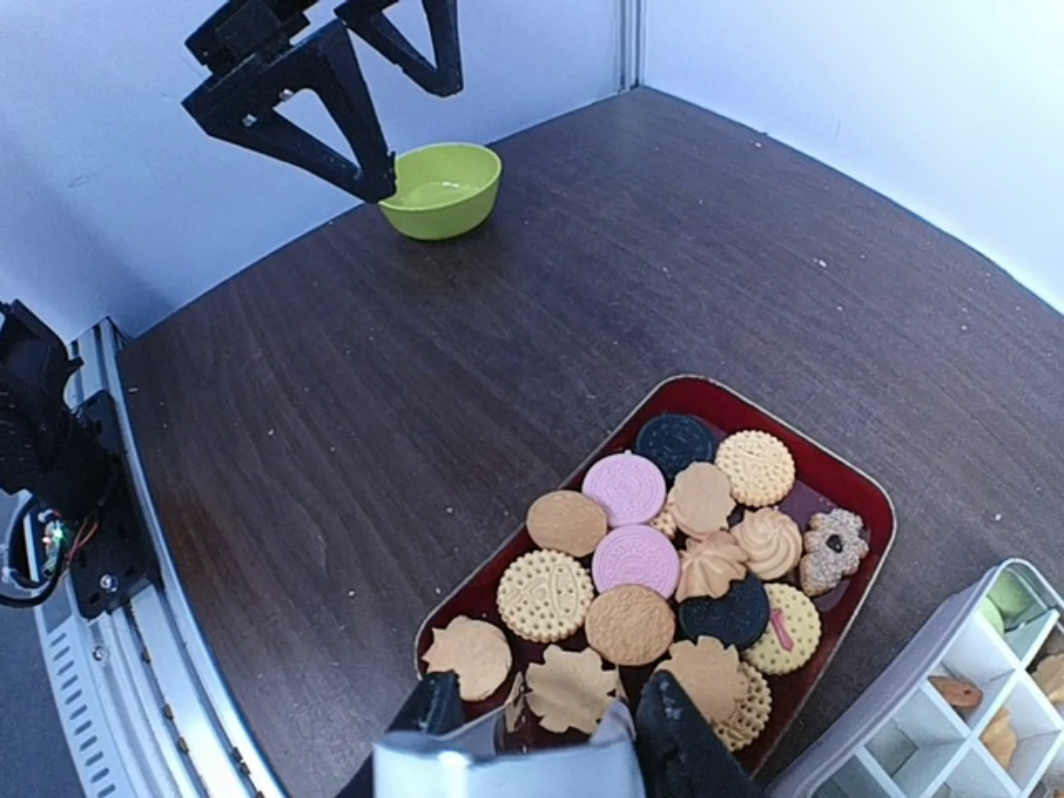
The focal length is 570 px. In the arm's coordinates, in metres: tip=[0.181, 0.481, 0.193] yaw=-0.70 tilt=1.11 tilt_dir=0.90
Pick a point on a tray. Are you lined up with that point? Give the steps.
Tray: pixel (828, 482)
Spot straight below the gripper: (575, 753)
Offset right in the picture ≈ 0.154 m
Offset up in the picture ≈ 0.134 m
Picture right, in the arm's axes = (cos(yaw), sin(yaw)) = (cos(-0.70), sin(-0.70)) = (0.765, -0.644)
Picture up, in the arm's axes = (-sin(yaw), cos(yaw)) = (0.644, 0.765)
Move = offset right * picture right + offset up * picture up = 0.154 * (0.765, -0.644) + 0.134 * (0.644, 0.765) = (0.204, 0.003) m
New position = tip + move = (0.181, 0.481) + (0.204, 0.003) = (0.385, 0.484) m
Length of the move = sqrt(0.204^2 + 0.003^2) = 0.204 m
Lined up (within 0.02 m)? 0.204 >= 0.02, so no
